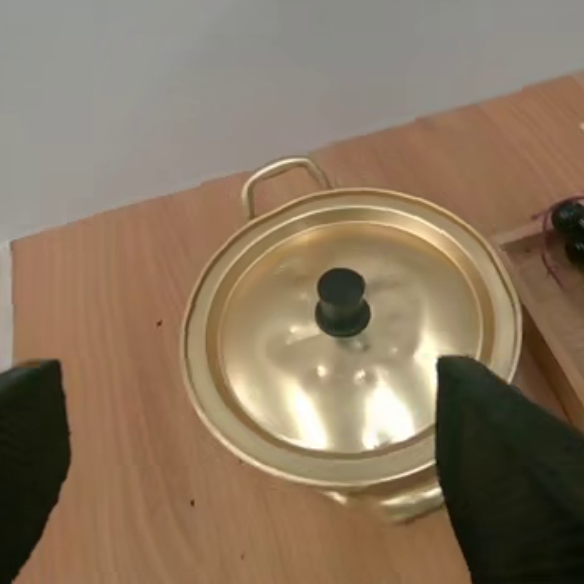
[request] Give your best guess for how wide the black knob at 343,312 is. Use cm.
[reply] 2.2cm
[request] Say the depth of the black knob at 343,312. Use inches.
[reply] 12.1in
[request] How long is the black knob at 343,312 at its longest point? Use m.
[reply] 0.034m
